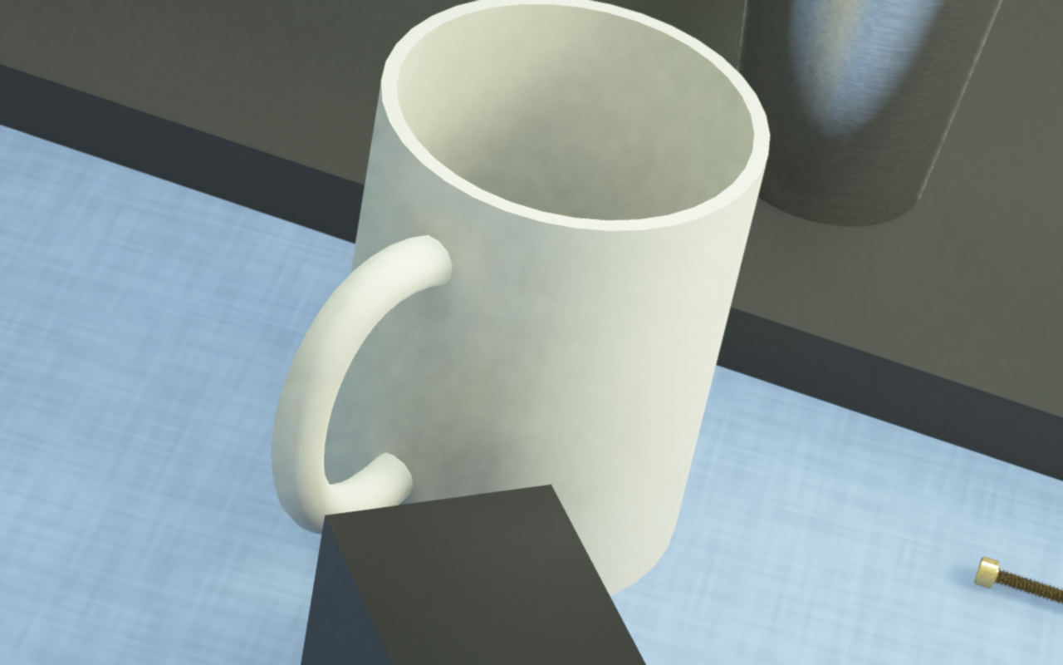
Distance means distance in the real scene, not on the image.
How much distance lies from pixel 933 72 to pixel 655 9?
105 millimetres

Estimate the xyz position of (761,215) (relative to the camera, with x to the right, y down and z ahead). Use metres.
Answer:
(0.052, -0.027, 0.791)

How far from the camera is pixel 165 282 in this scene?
0.766m

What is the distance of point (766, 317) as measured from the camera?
30.02 inches

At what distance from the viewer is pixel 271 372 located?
748 millimetres

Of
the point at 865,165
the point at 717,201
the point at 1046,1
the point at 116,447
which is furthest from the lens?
the point at 1046,1

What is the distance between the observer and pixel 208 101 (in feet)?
2.597

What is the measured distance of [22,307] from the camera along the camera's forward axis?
0.752 m

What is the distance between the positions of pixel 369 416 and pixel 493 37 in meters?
0.080

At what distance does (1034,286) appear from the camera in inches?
30.97

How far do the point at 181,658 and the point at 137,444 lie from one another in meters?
0.063

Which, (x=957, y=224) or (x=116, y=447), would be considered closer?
(x=116, y=447)

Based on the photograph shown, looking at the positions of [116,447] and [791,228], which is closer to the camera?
[116,447]

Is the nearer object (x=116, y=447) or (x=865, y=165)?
(x=116, y=447)

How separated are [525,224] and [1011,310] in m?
0.175

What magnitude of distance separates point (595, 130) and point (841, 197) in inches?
3.62

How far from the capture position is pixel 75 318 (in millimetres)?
752

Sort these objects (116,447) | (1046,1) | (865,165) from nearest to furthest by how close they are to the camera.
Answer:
(116,447)
(865,165)
(1046,1)

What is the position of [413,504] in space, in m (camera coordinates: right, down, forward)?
(-0.022, 0.032, 0.649)

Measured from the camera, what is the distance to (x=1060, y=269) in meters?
0.793

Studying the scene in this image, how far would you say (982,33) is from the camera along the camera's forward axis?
30.21 inches

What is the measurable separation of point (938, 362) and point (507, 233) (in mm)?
150

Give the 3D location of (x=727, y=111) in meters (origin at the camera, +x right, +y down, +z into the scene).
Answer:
(0.039, -0.044, 0.689)
